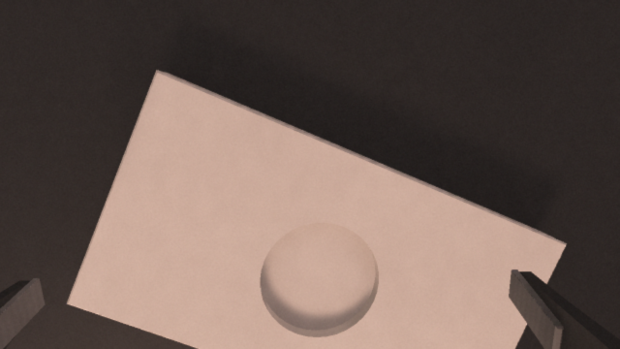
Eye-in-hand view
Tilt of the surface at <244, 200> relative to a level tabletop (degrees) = 0
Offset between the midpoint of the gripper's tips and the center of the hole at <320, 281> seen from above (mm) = 17
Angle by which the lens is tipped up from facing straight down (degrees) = 10
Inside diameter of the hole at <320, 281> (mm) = 33
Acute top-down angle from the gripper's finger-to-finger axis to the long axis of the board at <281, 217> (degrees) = 25
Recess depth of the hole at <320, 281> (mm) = 4
